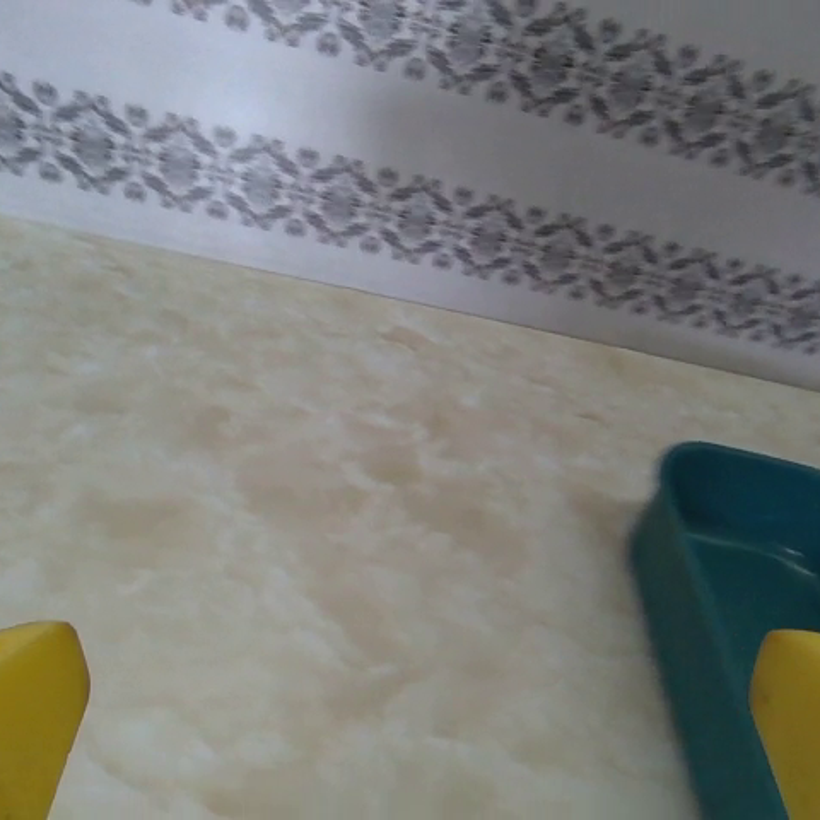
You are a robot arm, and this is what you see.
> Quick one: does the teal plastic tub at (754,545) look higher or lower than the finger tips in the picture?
higher
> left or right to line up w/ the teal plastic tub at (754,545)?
right
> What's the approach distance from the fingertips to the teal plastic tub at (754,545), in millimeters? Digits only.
283
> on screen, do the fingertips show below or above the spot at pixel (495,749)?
above
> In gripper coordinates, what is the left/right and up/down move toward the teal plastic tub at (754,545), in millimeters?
right 216, down 193
